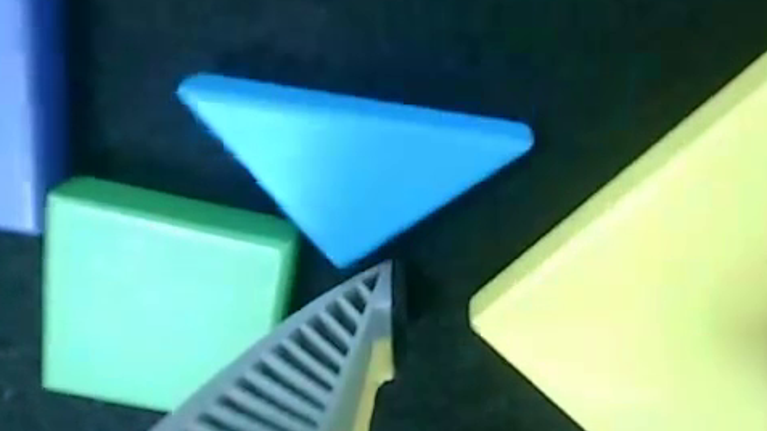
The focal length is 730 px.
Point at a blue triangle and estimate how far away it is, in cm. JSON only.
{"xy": [351, 158], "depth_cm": 9.7}
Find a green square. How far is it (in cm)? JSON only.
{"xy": [158, 288], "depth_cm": 10.3}
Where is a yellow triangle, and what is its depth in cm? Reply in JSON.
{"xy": [697, 311], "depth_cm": 10.4}
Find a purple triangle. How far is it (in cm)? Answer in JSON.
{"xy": [7, 68], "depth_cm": 9.3}
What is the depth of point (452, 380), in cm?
11.8
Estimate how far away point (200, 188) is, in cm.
10.6
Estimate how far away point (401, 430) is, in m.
0.122
